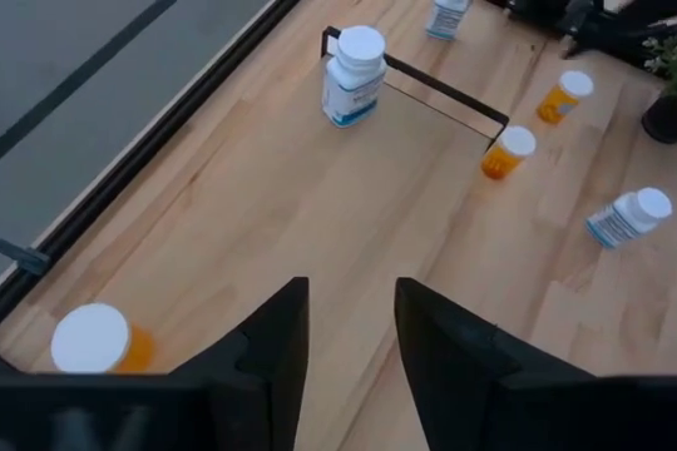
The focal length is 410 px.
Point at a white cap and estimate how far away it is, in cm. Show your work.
Pixel: (89, 345)
Edges: (53, 338), (129, 338)
Apparent size = 129 − 53 = 76 px
Real size ≈ 4.5 cm
Distance from the camera = focal length × real size / apparent size = 410 × 4.5 / 76 = 24.3 cm
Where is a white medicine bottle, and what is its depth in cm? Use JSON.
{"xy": [446, 30], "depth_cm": 65.0}
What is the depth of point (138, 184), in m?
0.524
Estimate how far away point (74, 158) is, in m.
1.460
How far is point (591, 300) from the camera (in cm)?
50.2
